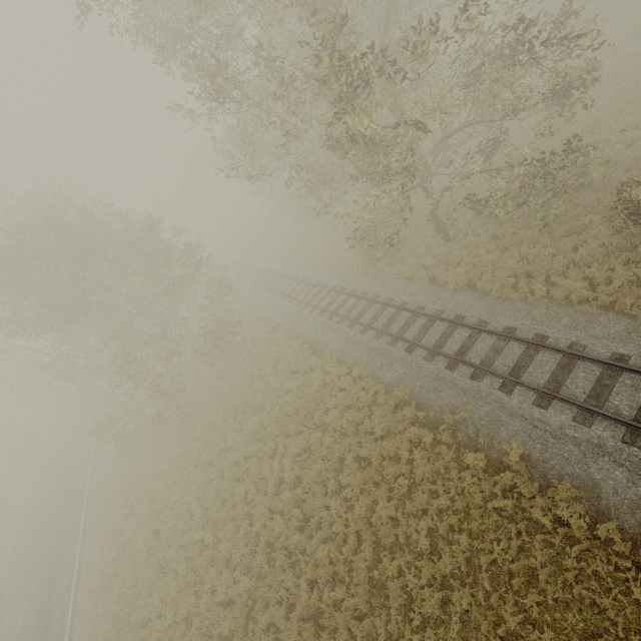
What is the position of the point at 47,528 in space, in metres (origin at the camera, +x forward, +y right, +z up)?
(22.14, -18.85, -14.36)

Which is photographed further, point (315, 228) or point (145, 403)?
point (315, 228)

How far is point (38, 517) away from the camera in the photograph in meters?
24.1

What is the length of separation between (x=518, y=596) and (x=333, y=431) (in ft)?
24.8

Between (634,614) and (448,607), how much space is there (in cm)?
381

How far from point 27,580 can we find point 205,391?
14.8 m

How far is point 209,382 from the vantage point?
2259 centimetres

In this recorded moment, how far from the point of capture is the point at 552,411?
30.3 ft

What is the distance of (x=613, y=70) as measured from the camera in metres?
19.0

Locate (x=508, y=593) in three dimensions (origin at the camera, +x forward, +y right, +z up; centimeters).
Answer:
(784, 460, -668)

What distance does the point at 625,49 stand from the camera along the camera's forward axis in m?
21.3

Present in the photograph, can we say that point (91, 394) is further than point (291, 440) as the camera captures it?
Yes

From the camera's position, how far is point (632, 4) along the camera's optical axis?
77.7 ft

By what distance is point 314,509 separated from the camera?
481 inches

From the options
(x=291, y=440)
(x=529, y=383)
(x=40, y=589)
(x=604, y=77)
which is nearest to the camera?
(x=529, y=383)

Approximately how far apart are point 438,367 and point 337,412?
475cm

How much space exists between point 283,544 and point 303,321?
12090mm

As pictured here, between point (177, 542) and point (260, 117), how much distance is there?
18.6 m

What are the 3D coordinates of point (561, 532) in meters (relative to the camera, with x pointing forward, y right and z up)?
(7.70, 5.79, -5.09)

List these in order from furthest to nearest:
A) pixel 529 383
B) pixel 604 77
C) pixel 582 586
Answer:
pixel 604 77 > pixel 529 383 > pixel 582 586

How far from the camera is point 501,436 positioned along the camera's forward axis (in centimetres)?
973

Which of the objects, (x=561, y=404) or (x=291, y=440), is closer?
(x=561, y=404)

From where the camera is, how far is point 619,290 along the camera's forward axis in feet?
34.6
